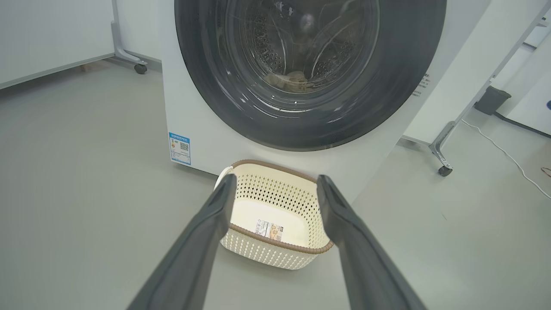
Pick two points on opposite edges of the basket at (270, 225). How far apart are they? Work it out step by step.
Physical span ≈ 24.4 cm
Edges: (262, 262), (285, 168)
Apparent span = √((285 - 262)² + (262 - 168)²) = 97 px
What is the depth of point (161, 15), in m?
0.405
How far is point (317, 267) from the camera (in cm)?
53.5
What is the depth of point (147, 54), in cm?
121.1
